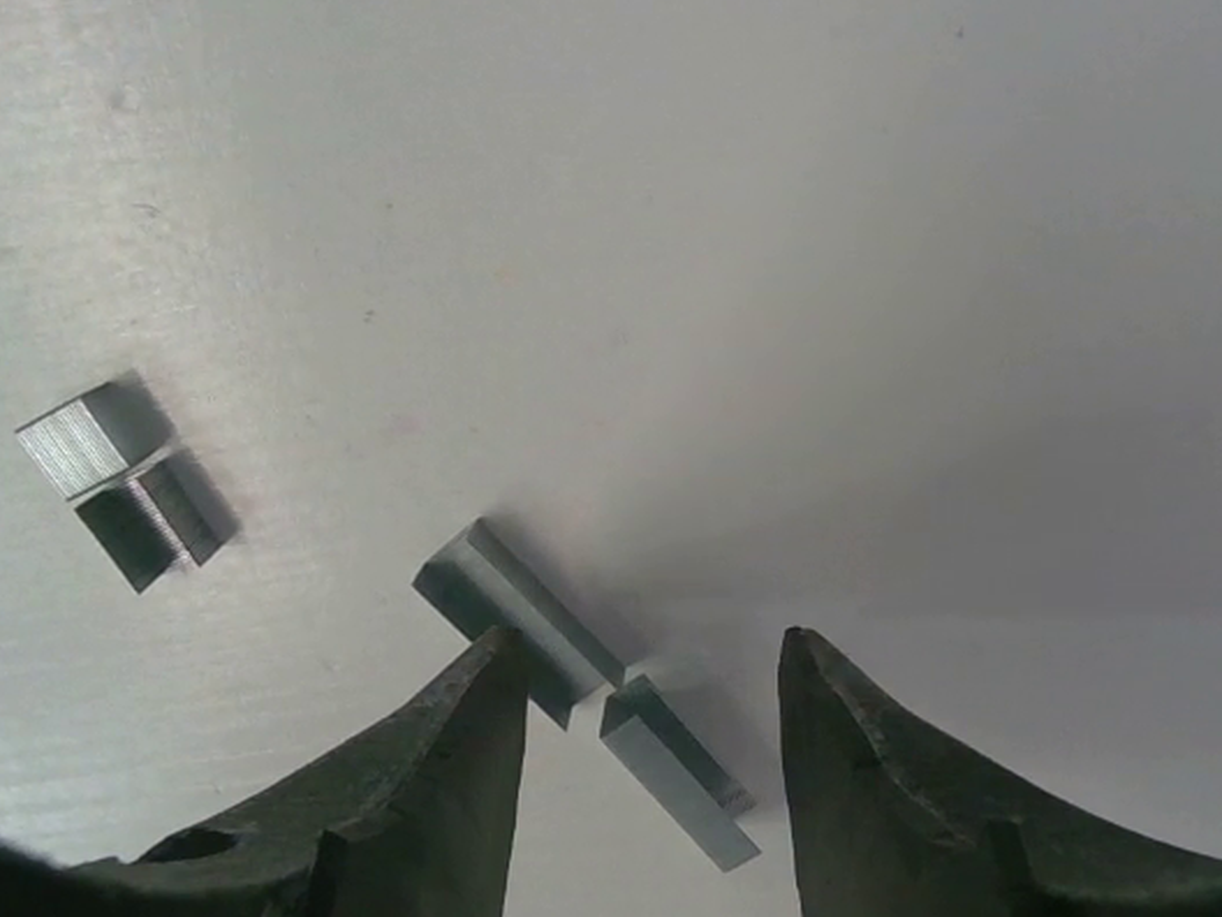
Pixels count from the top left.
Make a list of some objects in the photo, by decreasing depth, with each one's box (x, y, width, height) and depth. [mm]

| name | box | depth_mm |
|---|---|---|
| gray metal block | [602, 676, 157, 195] | 159 |
| gray metal block | [76, 458, 146, 135] | 158 |
| gray metal block | [414, 519, 211, 208] | 157 |
| gray metal block | [16, 382, 151, 118] | 146 |

